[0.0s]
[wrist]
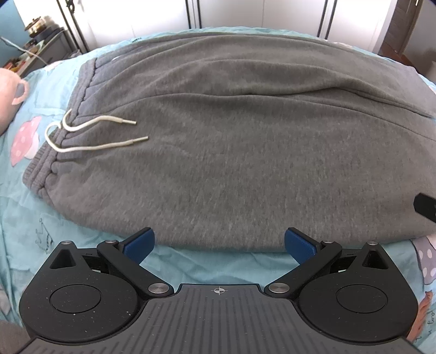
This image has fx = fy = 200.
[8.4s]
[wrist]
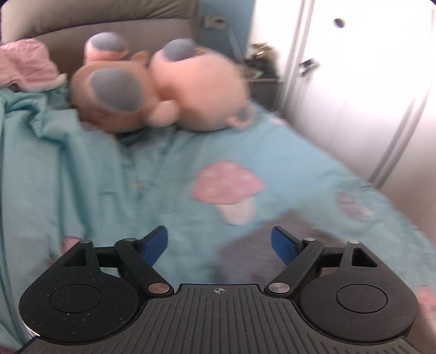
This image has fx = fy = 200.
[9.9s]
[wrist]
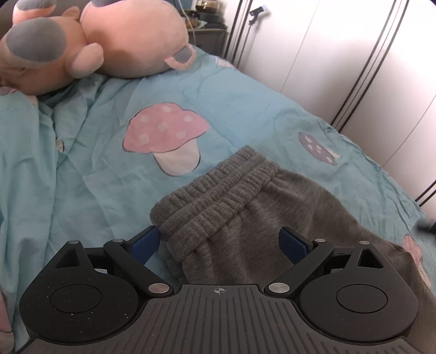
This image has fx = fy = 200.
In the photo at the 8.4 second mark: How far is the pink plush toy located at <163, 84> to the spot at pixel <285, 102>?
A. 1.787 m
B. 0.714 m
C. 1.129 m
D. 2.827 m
C
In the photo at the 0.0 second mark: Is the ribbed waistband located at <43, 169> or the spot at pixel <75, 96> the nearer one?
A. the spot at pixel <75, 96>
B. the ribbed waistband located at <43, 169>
B
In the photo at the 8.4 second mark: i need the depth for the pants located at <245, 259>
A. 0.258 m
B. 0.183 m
A
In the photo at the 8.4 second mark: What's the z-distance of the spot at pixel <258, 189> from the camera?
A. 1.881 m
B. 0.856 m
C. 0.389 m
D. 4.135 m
C
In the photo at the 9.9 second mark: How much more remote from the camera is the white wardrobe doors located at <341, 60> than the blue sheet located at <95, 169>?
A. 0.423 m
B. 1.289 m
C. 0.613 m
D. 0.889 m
C
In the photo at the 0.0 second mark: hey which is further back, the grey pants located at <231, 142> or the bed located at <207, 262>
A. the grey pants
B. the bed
A
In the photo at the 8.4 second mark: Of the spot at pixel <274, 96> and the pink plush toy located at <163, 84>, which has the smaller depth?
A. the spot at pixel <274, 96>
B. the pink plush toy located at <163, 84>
B
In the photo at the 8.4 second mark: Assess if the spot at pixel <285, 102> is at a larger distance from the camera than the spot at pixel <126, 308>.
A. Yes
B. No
A
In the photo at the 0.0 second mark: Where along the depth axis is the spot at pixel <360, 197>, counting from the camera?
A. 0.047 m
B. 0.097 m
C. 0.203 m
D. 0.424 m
C
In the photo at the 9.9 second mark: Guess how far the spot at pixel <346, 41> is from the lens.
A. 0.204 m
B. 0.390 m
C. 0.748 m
C
